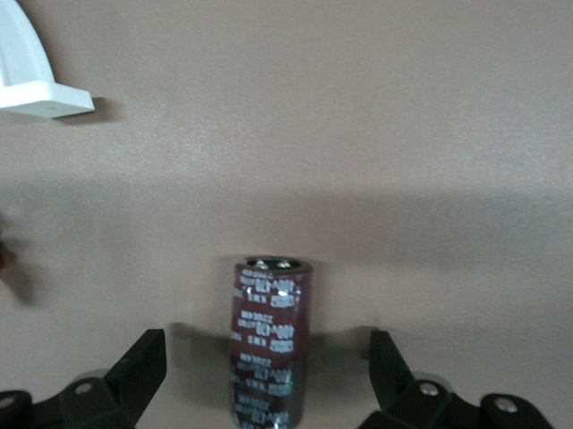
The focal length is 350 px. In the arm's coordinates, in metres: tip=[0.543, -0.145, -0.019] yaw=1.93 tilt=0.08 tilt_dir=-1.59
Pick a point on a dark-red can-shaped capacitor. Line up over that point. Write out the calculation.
Dark-red can-shaped capacitor: at (269, 332)
Going straight down, the gripper lands at: (267, 349)
Error right in the image ≈ 0.006 m
Error up in the image ≈ 0.025 m
Image right, in the arm's axes = (cos(yaw), sin(yaw)) = (cos(1.93), sin(1.93)) = (-0.352, 0.936)
Image up, in the arm's axes = (-sin(yaw), cos(yaw)) = (-0.936, -0.352)
Move = error right × image right + error up × image up = 0.006 × (-0.352, 0.936) + 0.025 × (-0.936, -0.352) = (-0.026, -0.003) m
New position = tip + move = (0.543, -0.145) + (-0.026, -0.003) = (0.517, -0.148) m
Length of the move = √((-0.026)² + (-0.003)²) = 0.026 m
Lined up before the move (within 0.02 m)? 0.026 ≥ 0.02, so no
